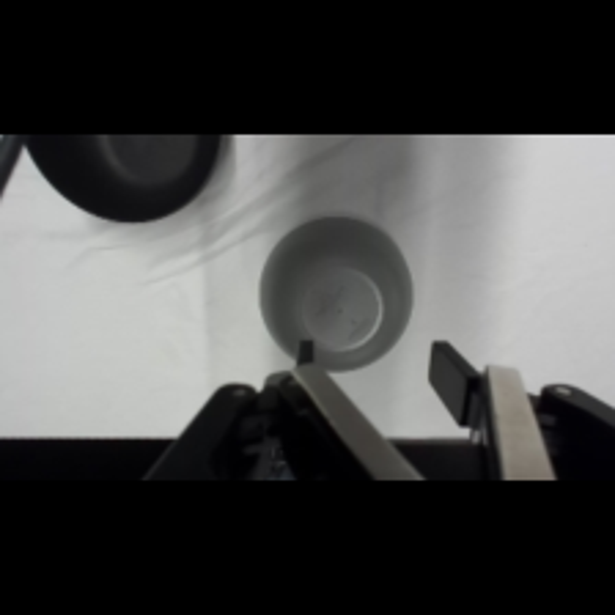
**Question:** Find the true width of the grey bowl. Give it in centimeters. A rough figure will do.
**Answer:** roughly 16 cm

